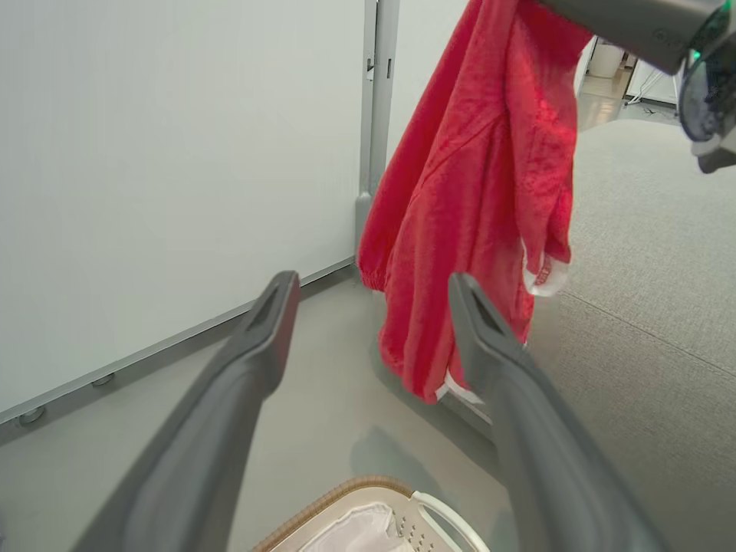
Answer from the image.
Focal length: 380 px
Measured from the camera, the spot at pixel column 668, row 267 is forty-one centimetres away.
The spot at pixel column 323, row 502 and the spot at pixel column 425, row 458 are twenty-five centimetres apart.
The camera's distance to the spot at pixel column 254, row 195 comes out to sixty-five centimetres.
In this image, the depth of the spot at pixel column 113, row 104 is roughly forty-five centimetres.
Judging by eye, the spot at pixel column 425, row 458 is fifty-nine centimetres from the camera.
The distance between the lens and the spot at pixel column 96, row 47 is forty-one centimetres.
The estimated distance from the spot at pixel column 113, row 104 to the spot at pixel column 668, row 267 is sixty-nine centimetres.
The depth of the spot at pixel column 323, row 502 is thirty-nine centimetres.
